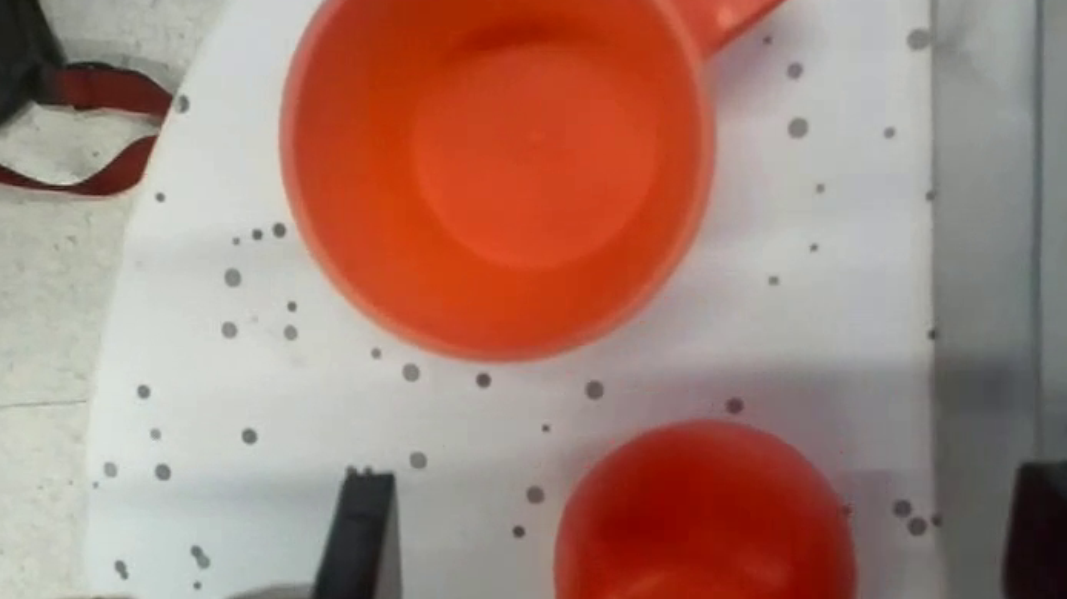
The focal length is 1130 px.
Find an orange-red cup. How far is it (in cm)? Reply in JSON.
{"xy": [498, 119], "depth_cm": 18.7}
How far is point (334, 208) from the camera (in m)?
0.17
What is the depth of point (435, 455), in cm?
20.7
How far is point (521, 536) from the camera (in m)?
0.21
